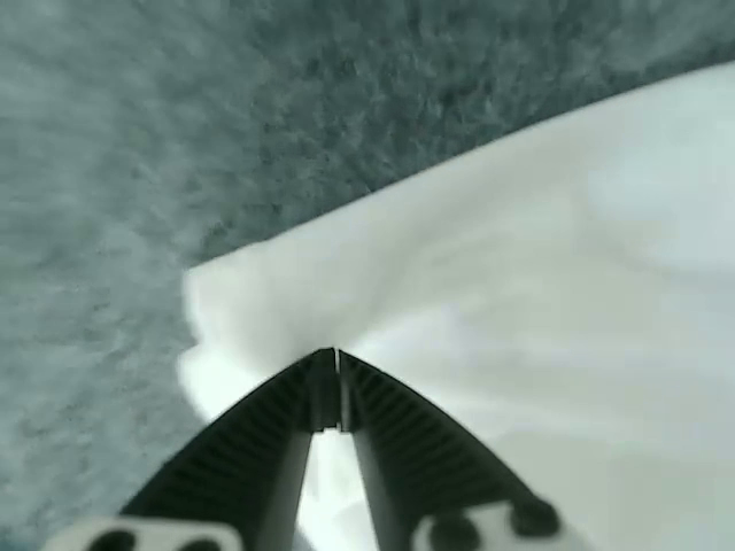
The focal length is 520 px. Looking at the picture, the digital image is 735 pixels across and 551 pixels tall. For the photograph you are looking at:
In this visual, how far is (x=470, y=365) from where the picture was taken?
0.135 m

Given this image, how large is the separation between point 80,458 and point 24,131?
9.2cm

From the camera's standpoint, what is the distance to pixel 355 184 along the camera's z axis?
12.4 centimetres

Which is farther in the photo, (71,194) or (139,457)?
(139,457)

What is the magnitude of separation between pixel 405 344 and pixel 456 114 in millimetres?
58

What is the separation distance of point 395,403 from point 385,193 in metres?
0.049

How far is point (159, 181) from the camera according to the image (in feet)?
0.406

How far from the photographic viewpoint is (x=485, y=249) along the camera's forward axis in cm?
12.5

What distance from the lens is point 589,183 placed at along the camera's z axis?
0.404 feet

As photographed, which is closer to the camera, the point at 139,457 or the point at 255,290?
the point at 255,290

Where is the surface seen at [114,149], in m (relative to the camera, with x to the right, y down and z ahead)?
(-0.058, -0.029, 0.121)

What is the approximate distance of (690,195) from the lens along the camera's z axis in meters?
0.126

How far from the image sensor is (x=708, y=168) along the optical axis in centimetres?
12.4

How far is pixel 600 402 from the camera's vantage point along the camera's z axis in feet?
0.453

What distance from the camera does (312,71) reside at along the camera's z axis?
11.6 cm

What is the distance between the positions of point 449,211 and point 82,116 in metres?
0.087

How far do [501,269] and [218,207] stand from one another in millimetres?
70

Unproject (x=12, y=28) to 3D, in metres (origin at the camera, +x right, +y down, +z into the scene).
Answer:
(-0.077, -0.054, 0.112)

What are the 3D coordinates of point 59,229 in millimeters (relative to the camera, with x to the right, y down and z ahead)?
(-75, -12, 127)

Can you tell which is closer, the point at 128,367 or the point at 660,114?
the point at 660,114
